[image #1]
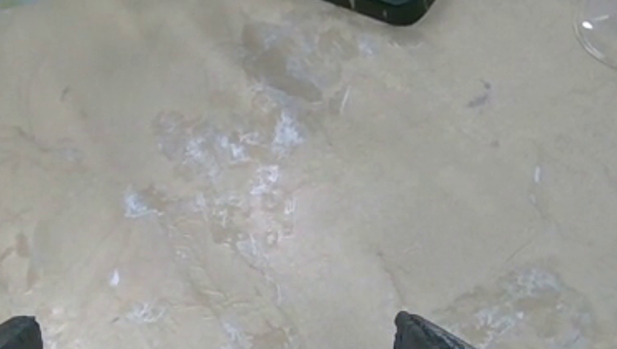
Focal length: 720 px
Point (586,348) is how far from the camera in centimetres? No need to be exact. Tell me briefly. Roughly 34 cm from the viewpoint.
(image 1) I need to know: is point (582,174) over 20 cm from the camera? Yes
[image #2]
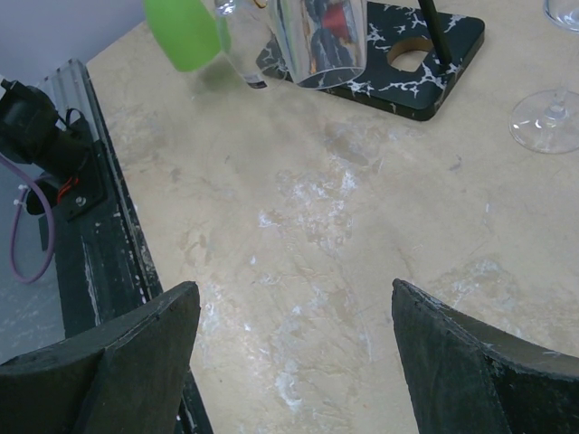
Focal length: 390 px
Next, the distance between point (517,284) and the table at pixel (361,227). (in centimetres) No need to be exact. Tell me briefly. Roughly 15 cm.
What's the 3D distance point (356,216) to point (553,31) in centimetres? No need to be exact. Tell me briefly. 29 cm
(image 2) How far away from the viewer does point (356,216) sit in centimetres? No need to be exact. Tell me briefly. Somewhere near 40 cm.
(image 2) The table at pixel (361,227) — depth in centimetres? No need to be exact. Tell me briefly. 39 cm.
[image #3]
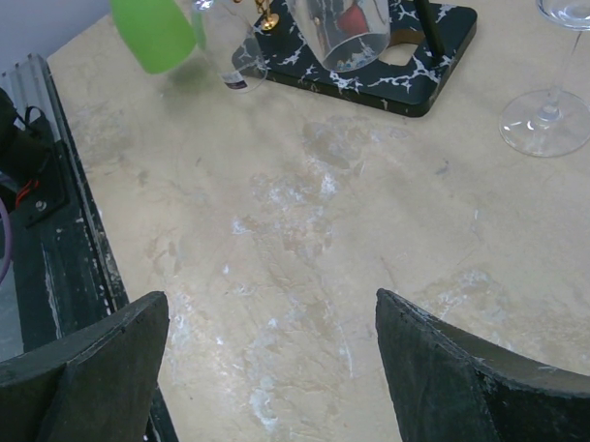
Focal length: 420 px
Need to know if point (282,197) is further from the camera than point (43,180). No
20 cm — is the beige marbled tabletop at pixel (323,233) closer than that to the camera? No
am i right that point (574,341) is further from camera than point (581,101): No
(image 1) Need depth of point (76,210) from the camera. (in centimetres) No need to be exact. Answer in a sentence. The depth is 44 cm.
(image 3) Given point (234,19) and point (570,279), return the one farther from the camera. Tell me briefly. Farther: point (234,19)
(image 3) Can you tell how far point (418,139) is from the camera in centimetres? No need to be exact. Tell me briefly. About 42 cm from the camera.
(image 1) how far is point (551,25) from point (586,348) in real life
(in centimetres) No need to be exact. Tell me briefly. About 18 cm, straight-line.
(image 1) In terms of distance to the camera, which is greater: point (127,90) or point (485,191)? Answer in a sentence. Point (127,90) is farther.
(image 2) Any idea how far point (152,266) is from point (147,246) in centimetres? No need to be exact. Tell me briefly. 3 cm or so.
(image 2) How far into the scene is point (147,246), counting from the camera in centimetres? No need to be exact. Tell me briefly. Roughly 49 cm.
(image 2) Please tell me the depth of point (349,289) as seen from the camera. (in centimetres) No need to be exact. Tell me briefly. Maybe 37 cm.
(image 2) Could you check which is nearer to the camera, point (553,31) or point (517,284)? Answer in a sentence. The nearer one is point (517,284).
